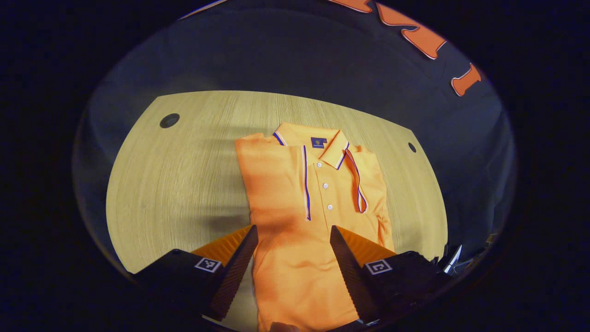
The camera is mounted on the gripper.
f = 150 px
The depth of the surface at x=398, y=88 exceeds that of the surface at x=249, y=204 by 8.5 cm.
The surface at x=249, y=204 and the surface at x=378, y=231 sit about 26.2 cm from each other.
The depth at the surface at x=353, y=181 is 29.4 cm.
Out of the surface at x=246, y=157 and the surface at x=354, y=81, closest to the camera is the surface at x=246, y=157.
Relative to the camera, the surface at x=278, y=63 sits at a depth of 28.3 cm.
The surface at x=378, y=231 is at a depth of 24.7 cm.
